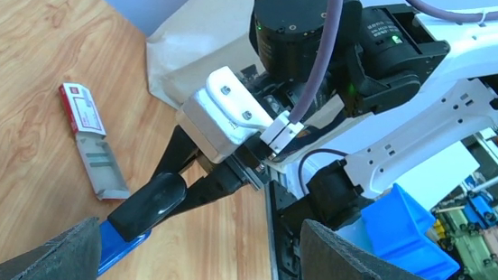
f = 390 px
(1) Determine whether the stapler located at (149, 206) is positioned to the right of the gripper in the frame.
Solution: nope
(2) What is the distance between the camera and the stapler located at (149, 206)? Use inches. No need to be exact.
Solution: Depth: 11 inches.
